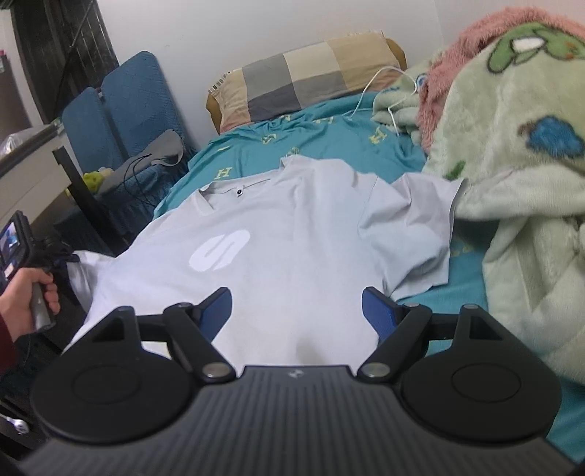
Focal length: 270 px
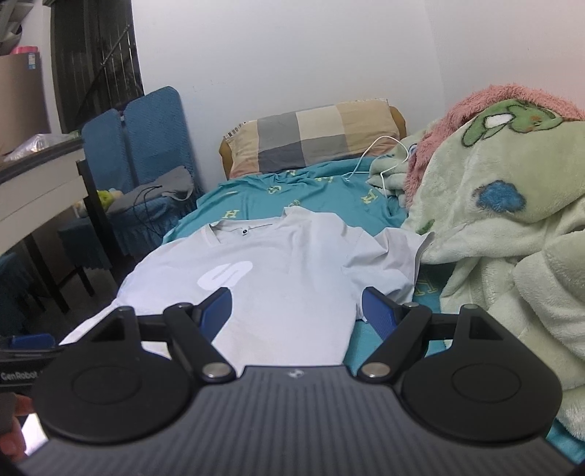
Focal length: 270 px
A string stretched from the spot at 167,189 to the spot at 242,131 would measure 0.413 meters.
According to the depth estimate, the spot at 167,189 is 1.080 meters from the camera.
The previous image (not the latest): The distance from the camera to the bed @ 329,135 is 0.617 meters.
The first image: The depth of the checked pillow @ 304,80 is 0.829 meters.
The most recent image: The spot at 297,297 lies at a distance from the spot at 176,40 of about 1.454 meters.
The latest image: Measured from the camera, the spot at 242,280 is 0.401 meters away.
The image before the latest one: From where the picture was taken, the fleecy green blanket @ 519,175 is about 0.171 meters away.
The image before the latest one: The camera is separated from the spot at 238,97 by 0.896 meters.
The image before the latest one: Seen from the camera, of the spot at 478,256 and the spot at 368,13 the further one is the spot at 368,13.
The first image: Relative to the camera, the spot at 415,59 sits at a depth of 0.981 meters.
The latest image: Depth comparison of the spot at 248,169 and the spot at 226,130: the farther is the spot at 226,130.
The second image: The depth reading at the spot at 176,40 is 1.078 meters.
